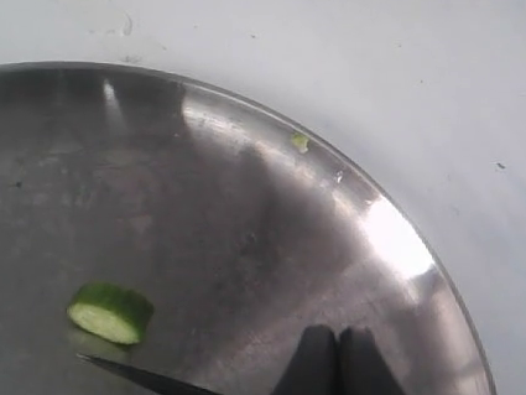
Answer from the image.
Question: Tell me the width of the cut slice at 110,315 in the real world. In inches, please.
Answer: It measures about 1.0 inches.

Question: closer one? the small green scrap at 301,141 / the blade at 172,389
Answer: Should be the blade.

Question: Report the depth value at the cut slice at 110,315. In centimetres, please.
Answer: Maybe 19.3 centimetres.

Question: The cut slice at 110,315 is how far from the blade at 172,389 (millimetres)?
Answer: I'd say 37 millimetres.

